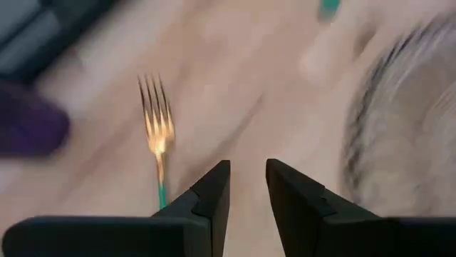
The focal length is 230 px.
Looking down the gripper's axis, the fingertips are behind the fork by 4.2 in.
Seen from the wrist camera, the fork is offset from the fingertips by 3.1 in to the left.
